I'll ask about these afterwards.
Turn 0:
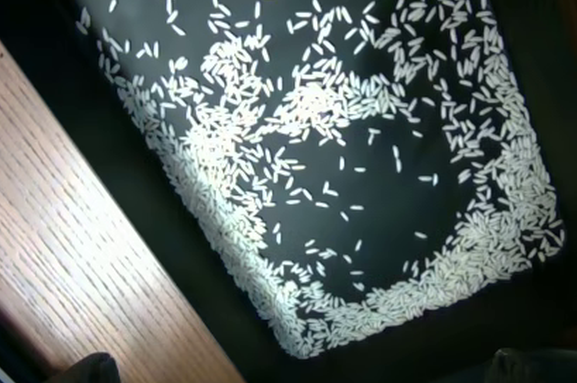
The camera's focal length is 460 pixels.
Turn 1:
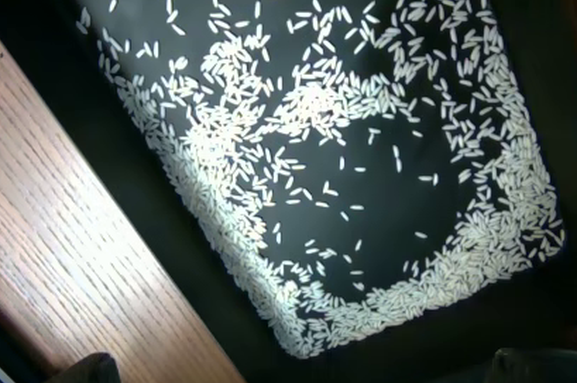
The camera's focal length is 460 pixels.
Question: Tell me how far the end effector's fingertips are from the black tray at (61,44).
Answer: 0.18 m in a straight line.

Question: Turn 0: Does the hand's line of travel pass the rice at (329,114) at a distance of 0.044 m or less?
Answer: yep

